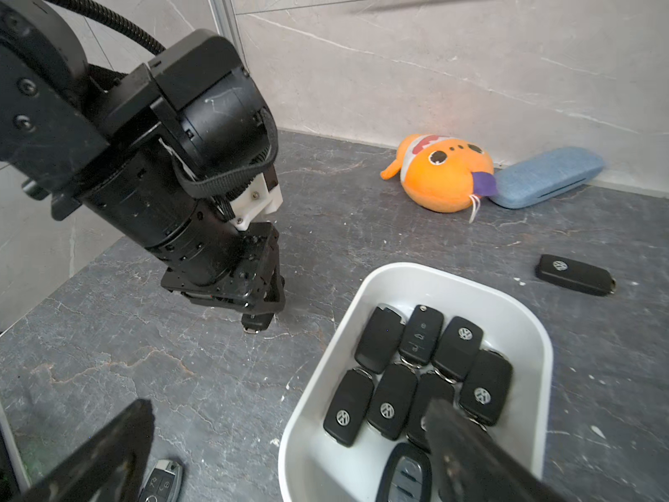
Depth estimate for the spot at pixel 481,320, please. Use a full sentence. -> The spot at pixel 481,320 has a depth from the camera of 32.4 centimetres.
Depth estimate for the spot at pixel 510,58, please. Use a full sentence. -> The spot at pixel 510,58 has a depth from the camera of 45.7 centimetres.
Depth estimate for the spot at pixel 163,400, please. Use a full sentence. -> The spot at pixel 163,400 has a depth from the camera of 31.4 centimetres.
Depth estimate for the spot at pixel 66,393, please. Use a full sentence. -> The spot at pixel 66,393 has a depth from the camera of 32.4 centimetres.
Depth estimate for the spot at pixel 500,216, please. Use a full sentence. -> The spot at pixel 500,216 has a depth from the camera of 45.4 centimetres.
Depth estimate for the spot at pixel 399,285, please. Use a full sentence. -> The spot at pixel 399,285 has a depth from the camera of 34.6 centimetres.
